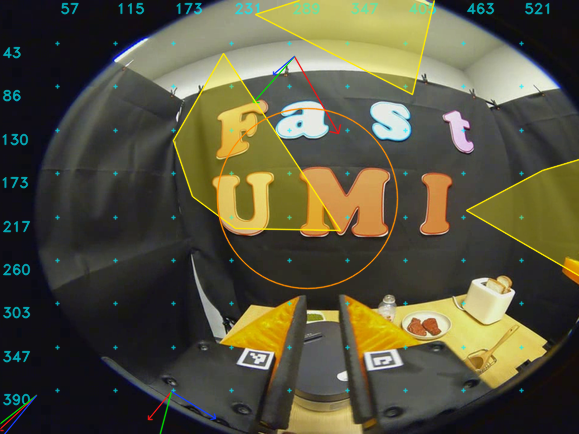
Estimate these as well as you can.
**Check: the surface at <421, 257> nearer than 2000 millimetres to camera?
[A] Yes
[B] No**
[A]

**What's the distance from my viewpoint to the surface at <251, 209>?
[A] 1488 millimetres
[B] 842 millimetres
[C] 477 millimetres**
[B]

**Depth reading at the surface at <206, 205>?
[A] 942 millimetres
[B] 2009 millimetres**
[A]

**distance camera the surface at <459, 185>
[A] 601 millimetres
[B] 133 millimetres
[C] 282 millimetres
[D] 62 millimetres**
[A]

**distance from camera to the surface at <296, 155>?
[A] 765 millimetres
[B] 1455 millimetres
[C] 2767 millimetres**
[A]

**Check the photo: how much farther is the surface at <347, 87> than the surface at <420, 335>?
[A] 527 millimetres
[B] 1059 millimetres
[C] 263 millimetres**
[C]

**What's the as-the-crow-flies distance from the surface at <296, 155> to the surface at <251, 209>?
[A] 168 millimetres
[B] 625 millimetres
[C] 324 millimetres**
[C]

